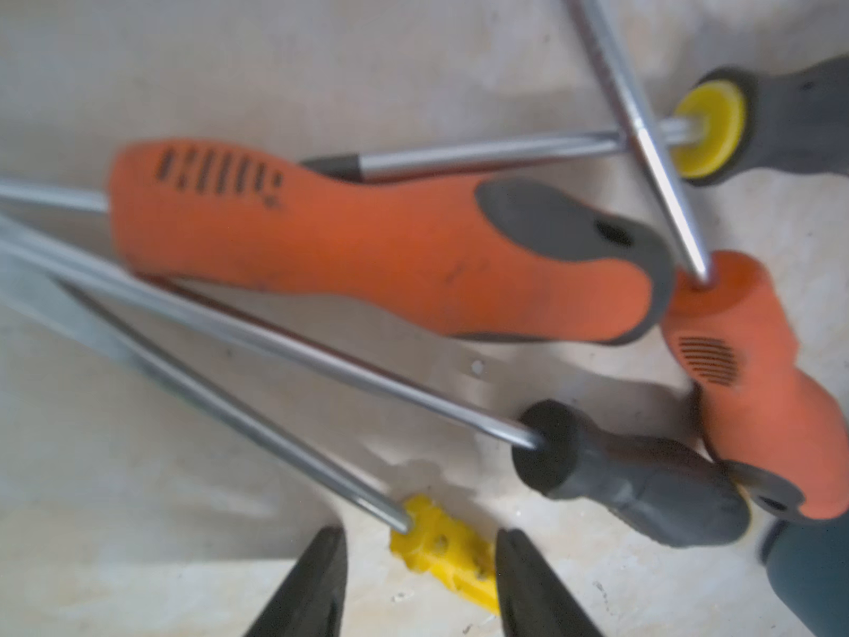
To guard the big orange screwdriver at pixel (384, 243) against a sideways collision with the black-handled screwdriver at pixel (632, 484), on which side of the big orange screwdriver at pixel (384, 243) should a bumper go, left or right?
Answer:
right
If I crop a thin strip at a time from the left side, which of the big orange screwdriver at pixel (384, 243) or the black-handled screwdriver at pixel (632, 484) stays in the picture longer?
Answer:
the black-handled screwdriver
